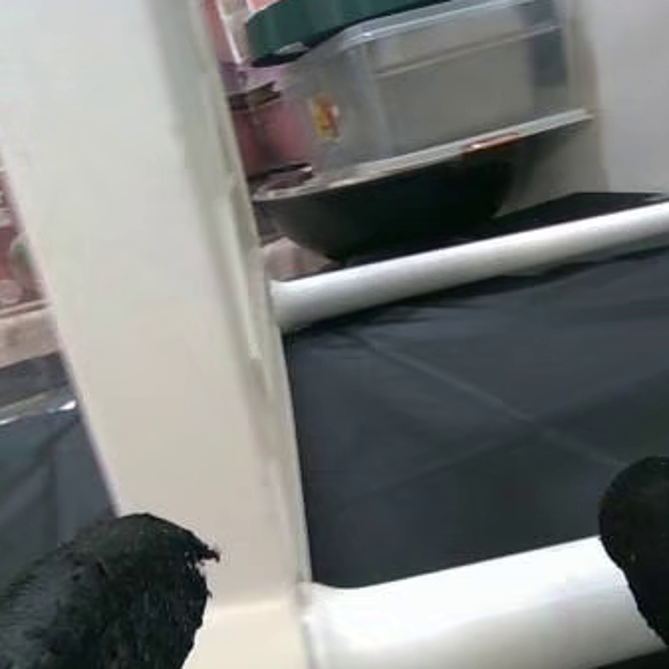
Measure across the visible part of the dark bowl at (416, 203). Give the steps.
Actual size ≈ 27.8 cm
Edges: (277, 222), (507, 192)
Size in the image = √((507 − 277)² + (222 − 192)²) = 232 px
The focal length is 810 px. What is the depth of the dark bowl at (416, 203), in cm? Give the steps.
Depth = focal length × actual size / size in the image = 810 × 27.8 / 232 = 97.1 cm
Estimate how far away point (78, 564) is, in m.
0.079
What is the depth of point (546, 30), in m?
0.888
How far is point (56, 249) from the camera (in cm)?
14.5
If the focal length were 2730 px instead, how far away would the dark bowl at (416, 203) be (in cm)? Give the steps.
Depth = focal length × actual size / size in the image = 2730 × 27.8 / 232 = 327.1 cm
